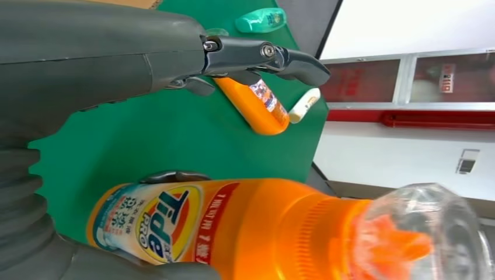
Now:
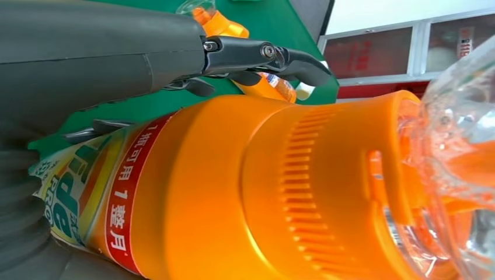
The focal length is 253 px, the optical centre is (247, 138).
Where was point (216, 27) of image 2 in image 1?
hidden
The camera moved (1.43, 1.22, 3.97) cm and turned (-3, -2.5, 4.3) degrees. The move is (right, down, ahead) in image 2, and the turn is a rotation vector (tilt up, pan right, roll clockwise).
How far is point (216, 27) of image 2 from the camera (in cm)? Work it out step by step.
Same point in image 1: hidden, so can't triangulate
Depth ~ 39.6 cm
